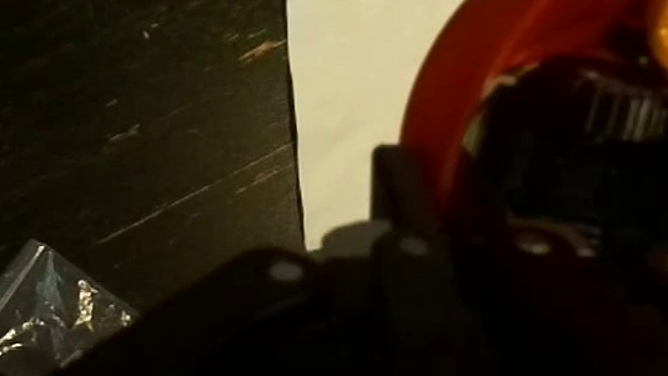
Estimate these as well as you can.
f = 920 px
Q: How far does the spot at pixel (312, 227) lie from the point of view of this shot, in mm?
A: ~620 millimeters.
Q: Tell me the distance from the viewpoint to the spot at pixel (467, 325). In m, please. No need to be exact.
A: ~0.11 meters.
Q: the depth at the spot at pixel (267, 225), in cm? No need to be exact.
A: ~61 centimeters.
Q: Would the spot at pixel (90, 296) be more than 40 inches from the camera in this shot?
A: No.
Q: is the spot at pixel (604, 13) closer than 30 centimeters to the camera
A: Yes.
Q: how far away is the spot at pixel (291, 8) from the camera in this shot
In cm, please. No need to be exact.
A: ~57 centimeters.
